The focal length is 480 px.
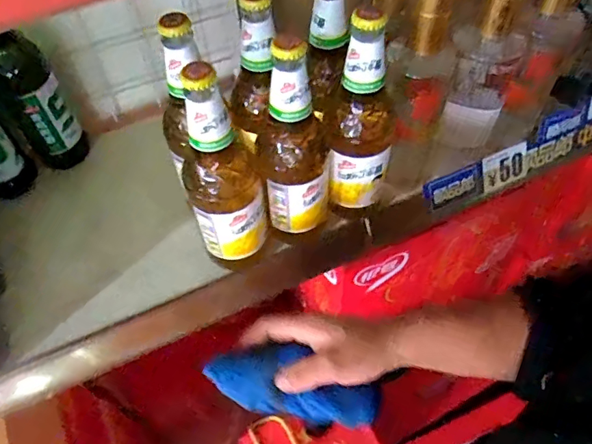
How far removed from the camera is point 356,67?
0.418m

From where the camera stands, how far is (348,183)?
50.9 centimetres

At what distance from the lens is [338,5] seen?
0.442 m

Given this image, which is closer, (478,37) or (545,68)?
(478,37)

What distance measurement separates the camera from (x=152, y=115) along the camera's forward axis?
0.703 metres

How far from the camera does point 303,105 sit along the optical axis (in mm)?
405

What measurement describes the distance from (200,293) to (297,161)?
191 mm

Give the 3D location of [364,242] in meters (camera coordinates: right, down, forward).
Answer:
(0.081, 0.025, 0.581)

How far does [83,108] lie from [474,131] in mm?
509

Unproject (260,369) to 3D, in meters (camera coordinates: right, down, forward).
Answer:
(-0.031, 0.129, 0.416)

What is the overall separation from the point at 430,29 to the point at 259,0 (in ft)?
0.494

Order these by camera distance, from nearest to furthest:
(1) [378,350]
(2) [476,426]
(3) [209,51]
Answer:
(1) [378,350] < (3) [209,51] < (2) [476,426]

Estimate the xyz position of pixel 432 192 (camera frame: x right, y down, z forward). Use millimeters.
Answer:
(159, -34, 575)

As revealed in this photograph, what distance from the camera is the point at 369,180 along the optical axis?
1.663 feet

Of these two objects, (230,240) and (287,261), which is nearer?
(230,240)

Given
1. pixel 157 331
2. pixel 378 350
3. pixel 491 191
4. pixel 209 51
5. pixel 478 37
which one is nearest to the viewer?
pixel 378 350

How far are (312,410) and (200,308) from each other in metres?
0.184

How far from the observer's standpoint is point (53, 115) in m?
0.567

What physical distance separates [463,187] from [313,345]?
0.296 m

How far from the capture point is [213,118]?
1.238ft

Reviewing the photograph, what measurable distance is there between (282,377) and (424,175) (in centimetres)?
32.7

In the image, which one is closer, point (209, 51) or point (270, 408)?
point (270, 408)

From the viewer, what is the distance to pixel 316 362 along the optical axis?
15.65 inches
